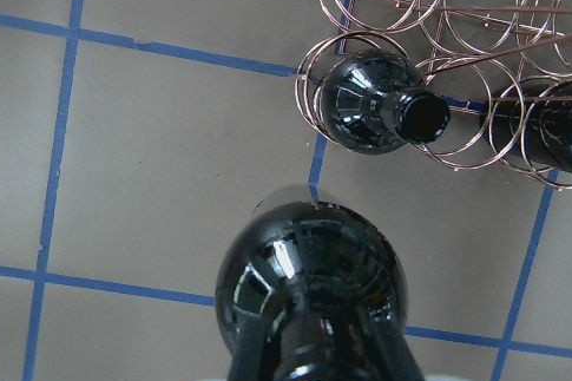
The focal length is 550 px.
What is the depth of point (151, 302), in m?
0.55
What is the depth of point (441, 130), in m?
0.28
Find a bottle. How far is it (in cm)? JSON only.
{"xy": [380, 107], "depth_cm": 31.2}
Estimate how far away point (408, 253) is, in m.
0.56
